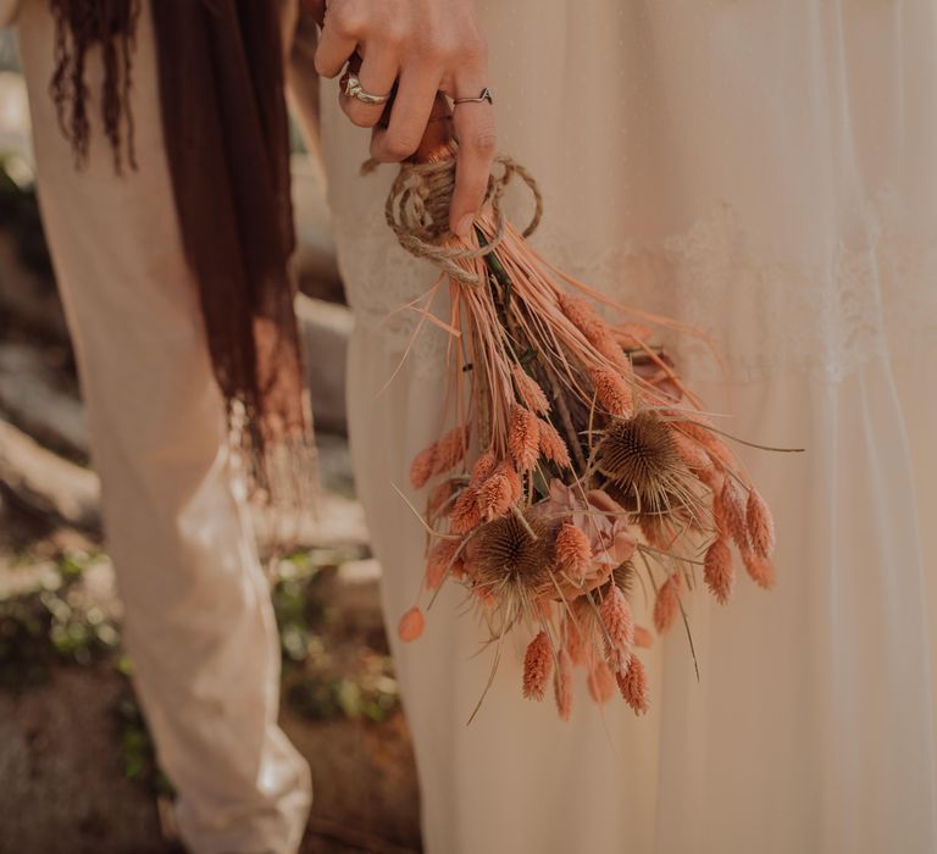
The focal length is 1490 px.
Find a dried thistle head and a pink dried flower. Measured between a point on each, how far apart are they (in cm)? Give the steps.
Dried thistle head: at (644, 464), depth ≈ 75.7 cm
Pink dried flower: at (617, 624), depth ≈ 74.1 cm
Difference across the image ≈ 8.1 cm
Depth difference = 75.7 - 74.1 = 1.6 cm
Total distance = sqrt(difference across the image^2 + depth difference^2) = sqrt(8.1^2 + 1.6^2) = 8.3 cm
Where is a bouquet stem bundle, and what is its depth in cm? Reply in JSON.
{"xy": [563, 455], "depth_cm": 75.9}
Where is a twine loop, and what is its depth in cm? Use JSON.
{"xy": [432, 211], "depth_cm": 77.5}
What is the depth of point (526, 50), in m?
0.85
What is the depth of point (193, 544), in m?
1.11
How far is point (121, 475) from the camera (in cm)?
110.8
